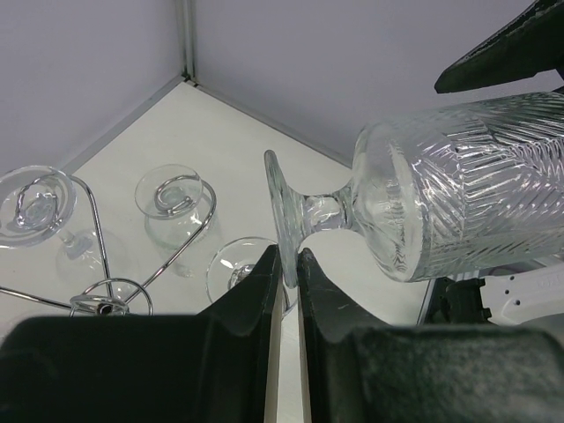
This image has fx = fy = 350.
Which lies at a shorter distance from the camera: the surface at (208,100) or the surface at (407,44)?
the surface at (407,44)
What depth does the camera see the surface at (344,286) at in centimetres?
63.4cm
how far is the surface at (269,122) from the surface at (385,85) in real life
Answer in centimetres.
28.4cm
